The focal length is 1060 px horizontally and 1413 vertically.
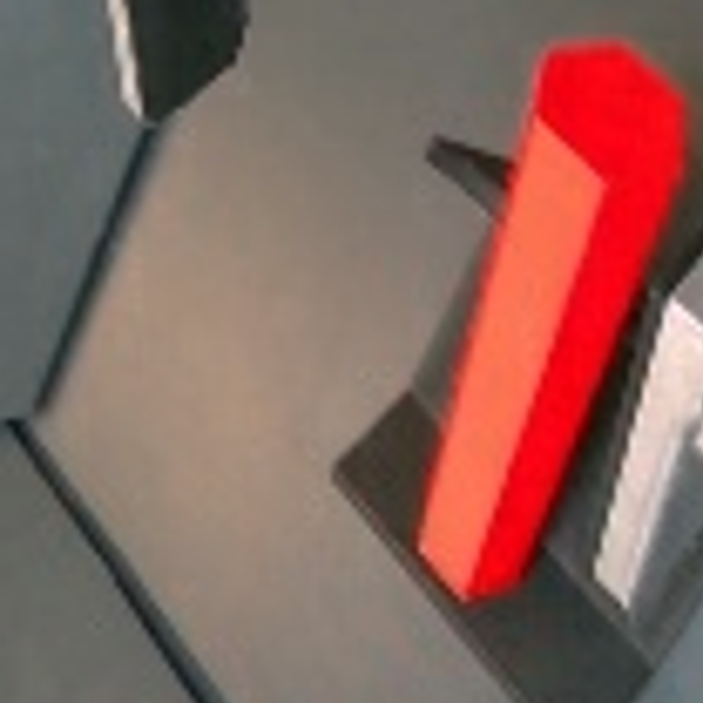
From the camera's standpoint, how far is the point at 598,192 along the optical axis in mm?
251

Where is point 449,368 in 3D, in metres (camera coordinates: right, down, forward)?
(0.037, 0.005, 0.397)

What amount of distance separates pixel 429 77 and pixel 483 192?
0.090 metres

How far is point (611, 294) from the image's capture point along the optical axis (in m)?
0.277

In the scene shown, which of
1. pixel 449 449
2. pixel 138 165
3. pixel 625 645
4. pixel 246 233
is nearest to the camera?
pixel 449 449

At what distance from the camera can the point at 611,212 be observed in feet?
0.839

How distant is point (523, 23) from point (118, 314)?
21.2 cm

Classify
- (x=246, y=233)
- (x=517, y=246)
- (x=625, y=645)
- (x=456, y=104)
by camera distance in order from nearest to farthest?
(x=517, y=246) → (x=625, y=645) → (x=456, y=104) → (x=246, y=233)

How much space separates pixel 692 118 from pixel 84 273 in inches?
10.86

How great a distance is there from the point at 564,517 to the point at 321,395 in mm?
110

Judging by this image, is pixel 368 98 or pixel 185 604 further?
pixel 185 604

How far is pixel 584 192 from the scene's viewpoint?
0.254m

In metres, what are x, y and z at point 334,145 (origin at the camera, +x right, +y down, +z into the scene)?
(-0.007, -0.061, 0.428)

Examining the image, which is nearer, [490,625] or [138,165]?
[490,625]

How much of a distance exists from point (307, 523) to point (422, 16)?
0.519 feet

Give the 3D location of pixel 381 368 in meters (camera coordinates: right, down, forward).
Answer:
(0.012, 0.006, 0.419)

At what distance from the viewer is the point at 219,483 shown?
46.2 cm

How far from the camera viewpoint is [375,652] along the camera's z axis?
0.423 m

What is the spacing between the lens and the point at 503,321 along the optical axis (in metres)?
0.293

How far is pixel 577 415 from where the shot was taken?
0.311 meters

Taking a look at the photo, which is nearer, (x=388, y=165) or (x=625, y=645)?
(x=625, y=645)

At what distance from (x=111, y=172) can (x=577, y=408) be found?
251 millimetres

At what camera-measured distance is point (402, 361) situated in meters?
0.415
